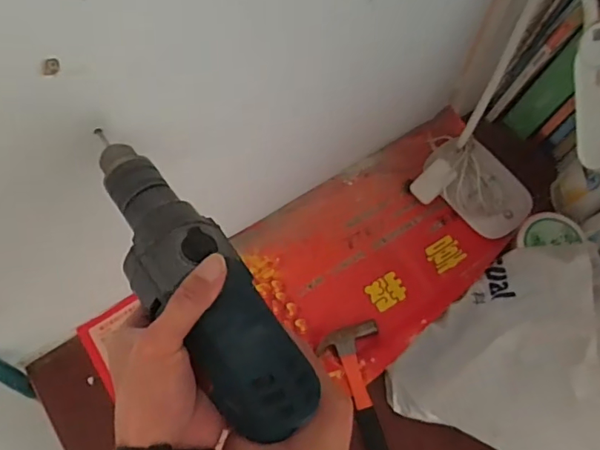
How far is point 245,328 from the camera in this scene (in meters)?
0.332

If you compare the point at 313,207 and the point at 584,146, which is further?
the point at 313,207

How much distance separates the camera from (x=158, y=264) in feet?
1.151

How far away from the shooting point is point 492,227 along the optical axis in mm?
772

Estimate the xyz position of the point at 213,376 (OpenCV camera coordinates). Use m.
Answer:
(-0.057, 0.101, 0.333)

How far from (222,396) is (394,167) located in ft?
1.786

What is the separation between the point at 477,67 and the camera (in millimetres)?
722

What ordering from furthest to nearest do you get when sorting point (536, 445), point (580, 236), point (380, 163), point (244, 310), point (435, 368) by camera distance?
point (380, 163) → point (580, 236) → point (435, 368) → point (536, 445) → point (244, 310)

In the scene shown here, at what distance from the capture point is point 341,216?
0.768 m

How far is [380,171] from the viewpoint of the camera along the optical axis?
798 mm

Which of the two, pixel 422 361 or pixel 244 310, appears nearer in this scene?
pixel 244 310

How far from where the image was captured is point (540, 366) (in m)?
0.519

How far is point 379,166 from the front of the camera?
0.802 meters

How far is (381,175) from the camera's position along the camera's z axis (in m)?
0.796

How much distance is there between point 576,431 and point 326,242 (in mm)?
389

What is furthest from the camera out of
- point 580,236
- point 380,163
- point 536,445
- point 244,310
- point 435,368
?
point 380,163

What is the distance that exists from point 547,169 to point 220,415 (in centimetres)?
66.7

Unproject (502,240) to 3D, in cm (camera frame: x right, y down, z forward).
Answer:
(28.6, 2.3, 72.2)

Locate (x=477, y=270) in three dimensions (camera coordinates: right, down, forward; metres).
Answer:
(0.247, 0.065, 0.709)

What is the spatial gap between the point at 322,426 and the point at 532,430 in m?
0.297

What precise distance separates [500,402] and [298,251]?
33.6 centimetres

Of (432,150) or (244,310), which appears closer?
(244,310)

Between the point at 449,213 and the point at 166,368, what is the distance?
0.553 m
